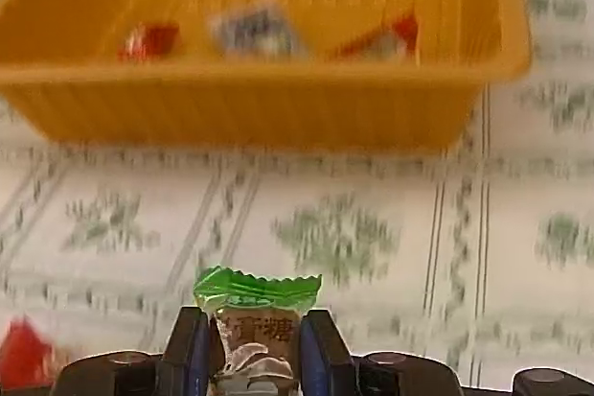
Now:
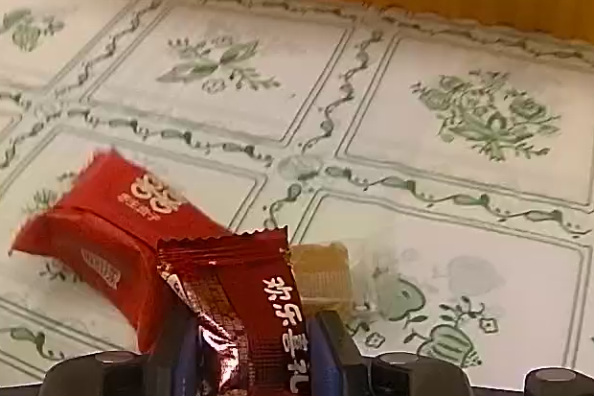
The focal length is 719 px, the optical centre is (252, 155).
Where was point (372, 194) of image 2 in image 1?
hidden
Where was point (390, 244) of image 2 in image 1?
hidden
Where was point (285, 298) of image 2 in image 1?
out of view
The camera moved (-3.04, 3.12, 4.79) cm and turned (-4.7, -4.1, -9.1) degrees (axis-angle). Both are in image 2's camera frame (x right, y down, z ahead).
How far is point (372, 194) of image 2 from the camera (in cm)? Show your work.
Same point in image 1: hidden, so can't triangulate
Depth by eye ~ 21.5 cm
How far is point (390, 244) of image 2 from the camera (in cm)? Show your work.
Same point in image 1: hidden, so can't triangulate
Depth by eye ~ 20.0 cm
